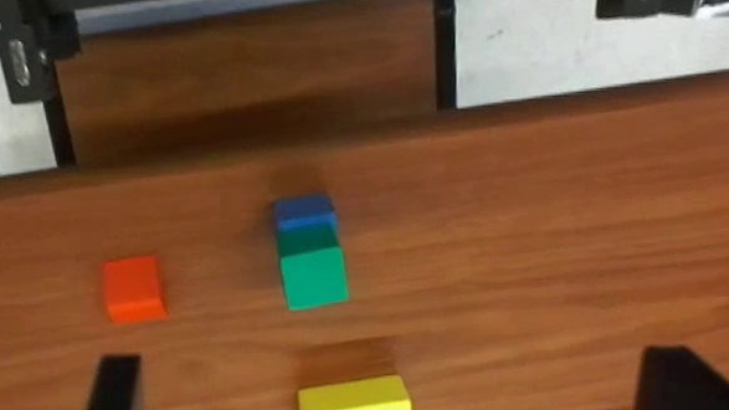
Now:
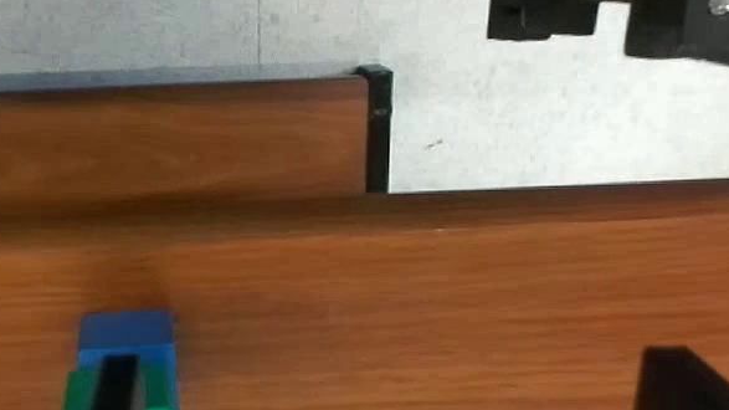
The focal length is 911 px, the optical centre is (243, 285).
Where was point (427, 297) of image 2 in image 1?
[487, 171]
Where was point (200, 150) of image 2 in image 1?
[290, 63]
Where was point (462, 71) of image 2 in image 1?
out of view
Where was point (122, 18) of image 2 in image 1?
out of view
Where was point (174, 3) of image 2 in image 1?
out of view
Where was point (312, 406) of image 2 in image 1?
[418, 246]
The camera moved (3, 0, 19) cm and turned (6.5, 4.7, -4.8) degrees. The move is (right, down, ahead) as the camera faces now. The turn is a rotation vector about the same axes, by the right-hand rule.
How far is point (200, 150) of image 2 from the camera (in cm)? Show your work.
Same point in image 1: (290, 63)
Lens distortion: small
Corrected for the turn = (290, 63) rotated by (-6.5, -4.7, 4.8) degrees = (229, 172)
Shift in x = 229 − 200 = 29 px
Pixels from centre = 229 − 243 = -14 px
Depth = (focal length × move right − pixels from centre × move ahead) / shift = (911 × 3 − (-14) × 19) / 29 = (2733 − (-266)) / 29 = 2999 / 29 = 103.4 cm
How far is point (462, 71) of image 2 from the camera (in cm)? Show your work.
Same point in image 1: out of view, so can't triangulate
Depth by eye ≈ 108.5 cm
